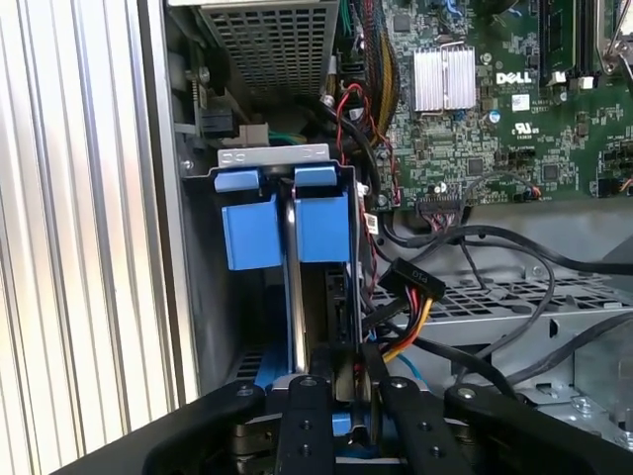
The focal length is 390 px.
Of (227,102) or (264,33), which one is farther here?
(227,102)

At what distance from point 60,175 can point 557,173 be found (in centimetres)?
38.5

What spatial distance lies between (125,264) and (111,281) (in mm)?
18

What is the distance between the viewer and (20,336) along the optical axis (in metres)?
0.318

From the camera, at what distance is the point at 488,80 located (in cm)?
28.5

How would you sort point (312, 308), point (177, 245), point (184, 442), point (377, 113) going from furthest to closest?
point (377, 113) → point (312, 308) → point (177, 245) → point (184, 442)

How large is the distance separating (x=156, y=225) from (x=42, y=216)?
0.091 meters

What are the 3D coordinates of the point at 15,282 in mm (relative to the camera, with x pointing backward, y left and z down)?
(-313, 245, 33)

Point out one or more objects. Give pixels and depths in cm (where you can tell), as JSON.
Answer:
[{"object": "thick black cables", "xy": [495, 231]}, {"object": "blue drive handles", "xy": [322, 230], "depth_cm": 15.8}, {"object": "motherboard", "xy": [475, 130], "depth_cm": 28.8}, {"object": "black connector", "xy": [410, 282], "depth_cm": 15.6}, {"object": "disk wire", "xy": [407, 332]}]

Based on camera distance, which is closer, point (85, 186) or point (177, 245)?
point (177, 245)

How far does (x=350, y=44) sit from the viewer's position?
10.73 inches

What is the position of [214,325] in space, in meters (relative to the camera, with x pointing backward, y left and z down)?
(-0.195, 0.052, 0.041)

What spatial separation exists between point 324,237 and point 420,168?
0.160 m

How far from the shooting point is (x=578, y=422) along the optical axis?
0.644 feet

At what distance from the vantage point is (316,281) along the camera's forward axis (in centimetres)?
16.6

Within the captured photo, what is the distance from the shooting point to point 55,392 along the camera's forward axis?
32.4cm

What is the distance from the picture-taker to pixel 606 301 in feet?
0.765

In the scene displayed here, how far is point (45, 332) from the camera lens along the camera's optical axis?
0.319 m
